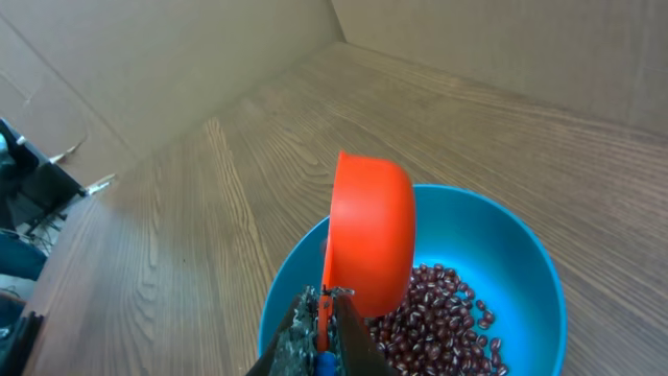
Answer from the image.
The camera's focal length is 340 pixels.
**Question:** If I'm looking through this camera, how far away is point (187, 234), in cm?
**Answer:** 52.2

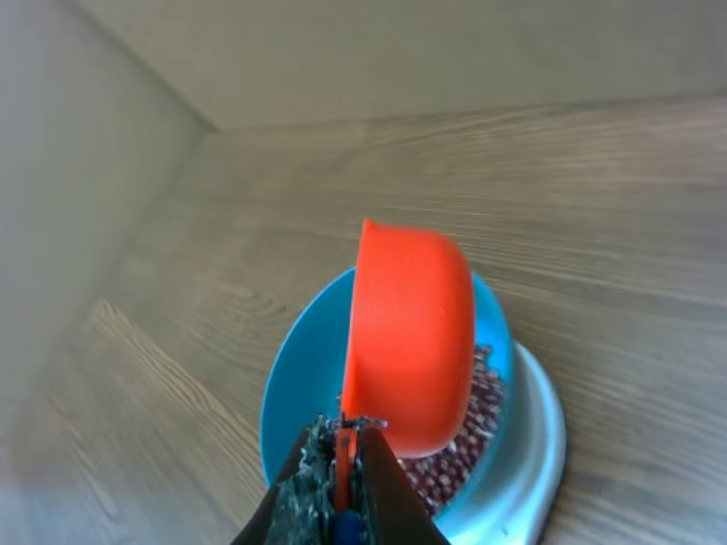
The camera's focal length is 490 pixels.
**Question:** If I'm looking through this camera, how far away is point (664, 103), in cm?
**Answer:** 36.8

